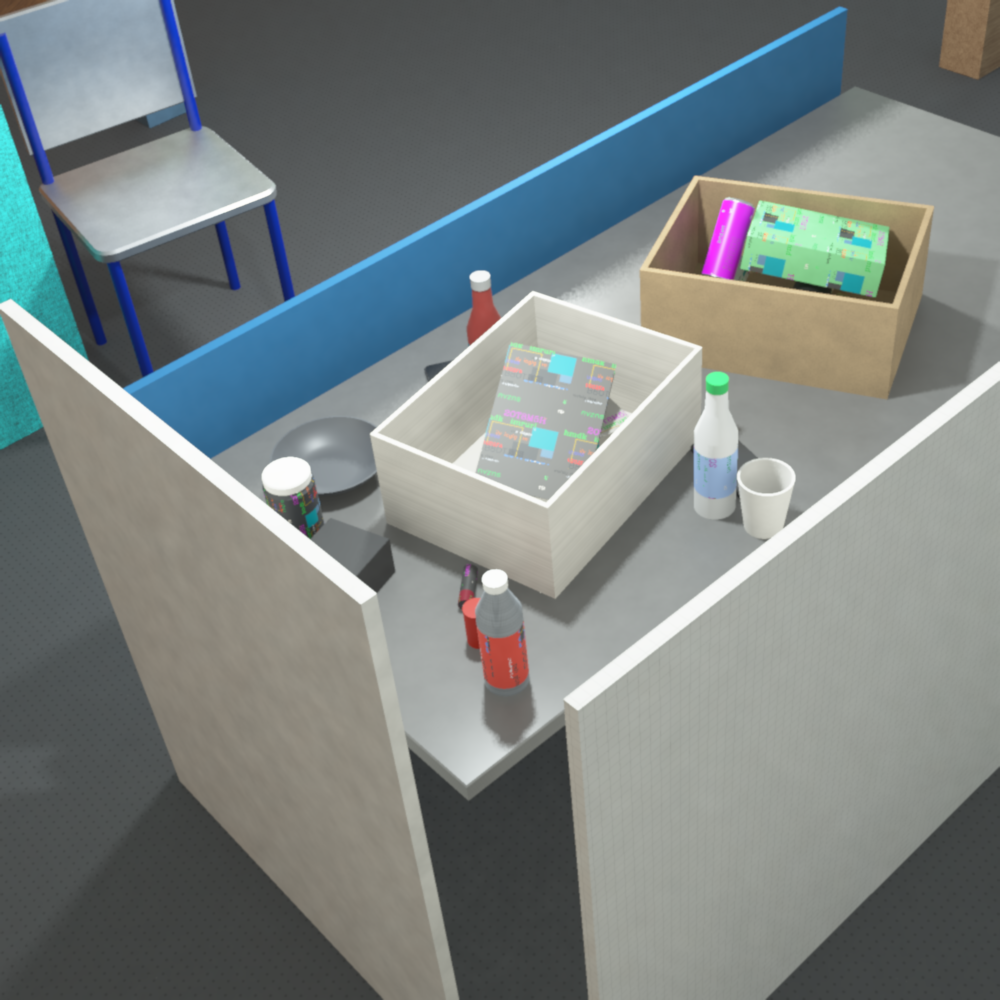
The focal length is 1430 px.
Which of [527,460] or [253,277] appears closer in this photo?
[527,460]

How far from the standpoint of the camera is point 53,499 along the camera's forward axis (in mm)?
3191

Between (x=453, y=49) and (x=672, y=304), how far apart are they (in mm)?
2786

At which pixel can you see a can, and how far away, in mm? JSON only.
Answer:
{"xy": [728, 239], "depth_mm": 2321}

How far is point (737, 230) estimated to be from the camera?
2.32m

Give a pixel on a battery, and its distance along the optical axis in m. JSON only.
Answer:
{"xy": [467, 584], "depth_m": 1.967}

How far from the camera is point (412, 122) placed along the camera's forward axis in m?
4.38

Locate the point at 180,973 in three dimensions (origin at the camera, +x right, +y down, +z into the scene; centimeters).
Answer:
(-51.2, 75.9, 228.8)

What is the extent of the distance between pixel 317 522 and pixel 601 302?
2.406 feet

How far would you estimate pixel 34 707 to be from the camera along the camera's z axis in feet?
8.97

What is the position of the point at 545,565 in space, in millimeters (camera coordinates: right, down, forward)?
(61, 88, 1928)

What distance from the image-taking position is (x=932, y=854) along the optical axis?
7.655ft

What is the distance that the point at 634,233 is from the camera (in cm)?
263.6

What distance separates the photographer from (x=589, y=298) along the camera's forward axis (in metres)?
2.49

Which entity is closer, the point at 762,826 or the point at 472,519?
the point at 762,826

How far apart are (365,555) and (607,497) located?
0.34 m

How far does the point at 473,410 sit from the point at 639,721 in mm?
827

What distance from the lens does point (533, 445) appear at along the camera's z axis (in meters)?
2.05

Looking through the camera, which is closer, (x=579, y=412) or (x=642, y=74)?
(x=579, y=412)
